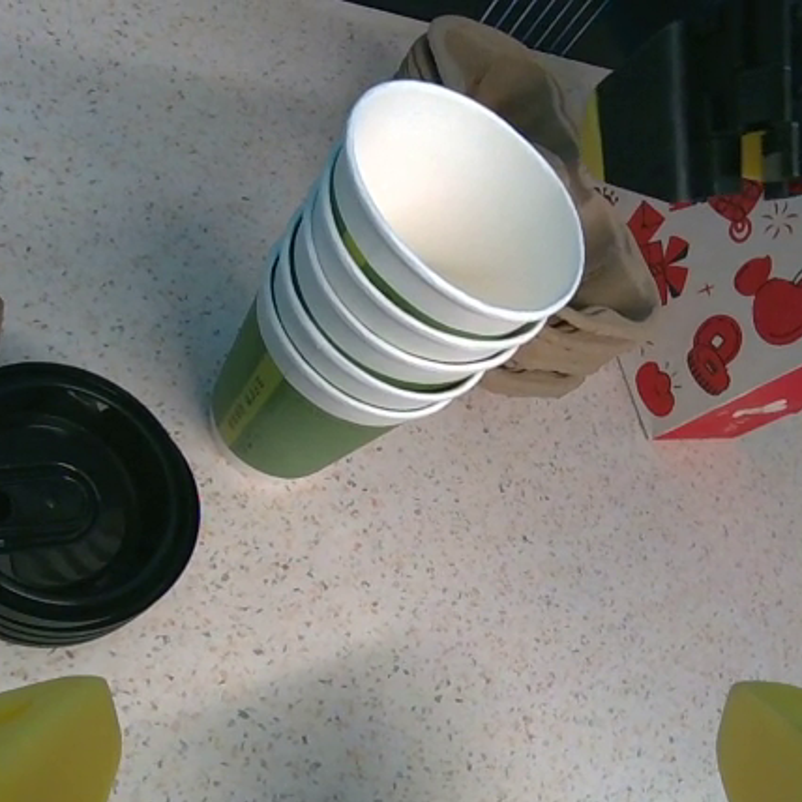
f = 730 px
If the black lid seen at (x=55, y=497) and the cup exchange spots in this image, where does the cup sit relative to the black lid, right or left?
left
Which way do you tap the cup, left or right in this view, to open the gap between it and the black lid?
right
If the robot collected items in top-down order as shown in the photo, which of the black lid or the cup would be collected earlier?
the cup
